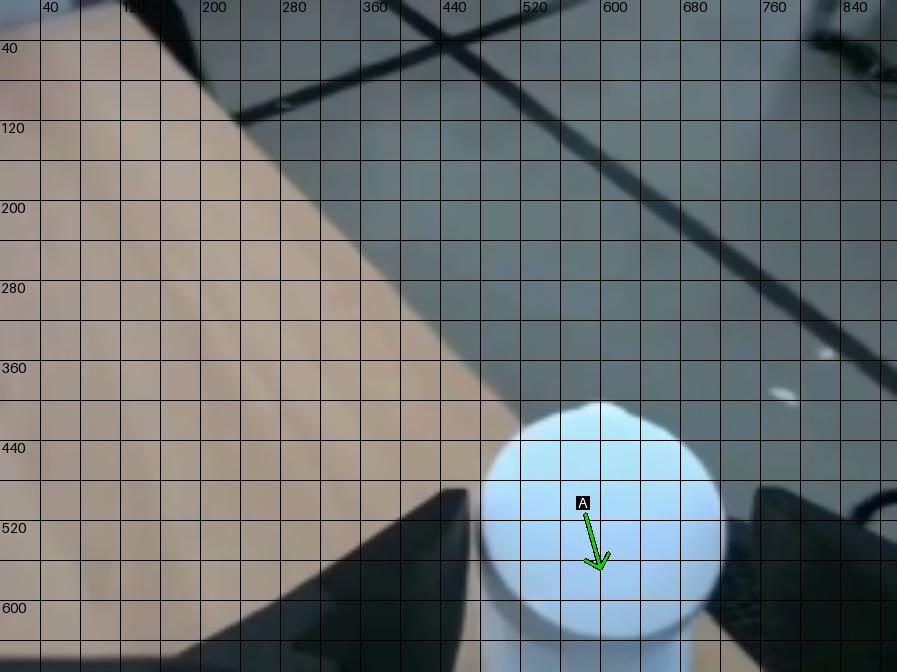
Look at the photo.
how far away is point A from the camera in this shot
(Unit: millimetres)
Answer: 104 mm
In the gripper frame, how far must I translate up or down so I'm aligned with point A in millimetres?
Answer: Down: 5 mm
